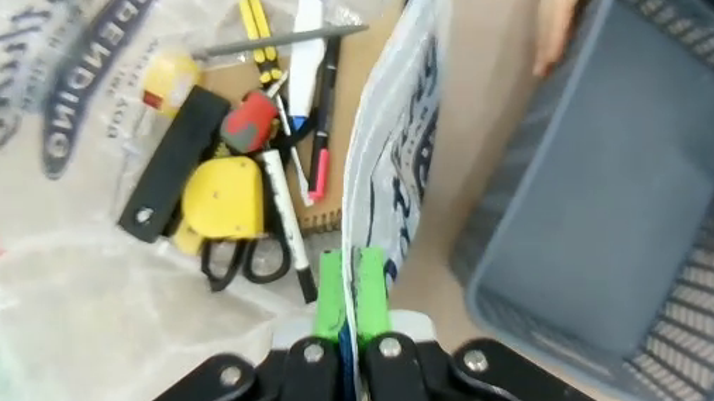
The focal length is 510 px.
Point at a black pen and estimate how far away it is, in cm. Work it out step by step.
Position in the image: (333, 45)
Endpoints: (316, 200), (332, 38)
Size in pixels = √((332 − 316)² + (200 − 38)²) = 163 px
True size ≈ 11.6 cm
Distance = focal length × true size ÷ size in pixels = 510 × 11.6 ÷ 163 = 36.3 cm
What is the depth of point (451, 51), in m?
0.418
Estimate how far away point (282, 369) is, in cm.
9.6
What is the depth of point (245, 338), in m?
0.347
